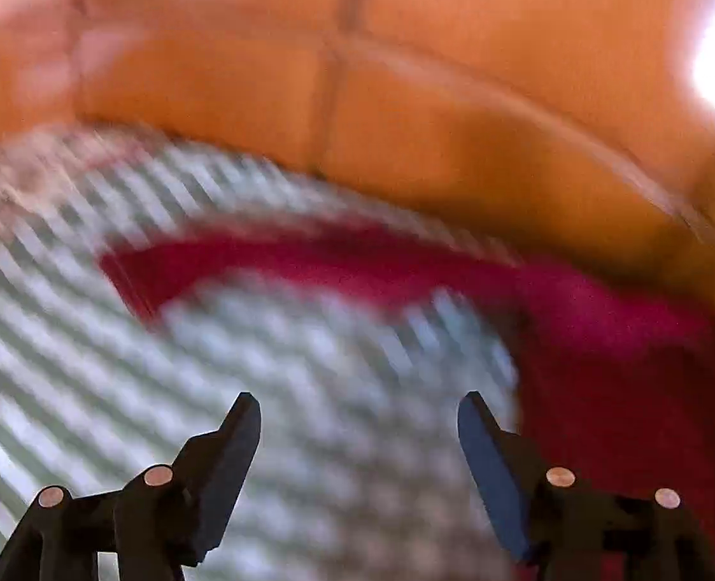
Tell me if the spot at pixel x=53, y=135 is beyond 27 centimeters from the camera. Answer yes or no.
Yes.
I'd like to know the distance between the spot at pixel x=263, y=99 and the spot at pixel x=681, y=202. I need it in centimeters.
About 45.4 centimeters, straight-line.
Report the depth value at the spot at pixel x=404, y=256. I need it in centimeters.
It's roughly 32.3 centimeters from the lens.
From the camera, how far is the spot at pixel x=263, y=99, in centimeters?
Approximately 37.7 centimeters.
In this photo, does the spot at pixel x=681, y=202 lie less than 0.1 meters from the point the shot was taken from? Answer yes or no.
No.
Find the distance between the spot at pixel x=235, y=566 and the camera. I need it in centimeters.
About 15.9 centimeters.
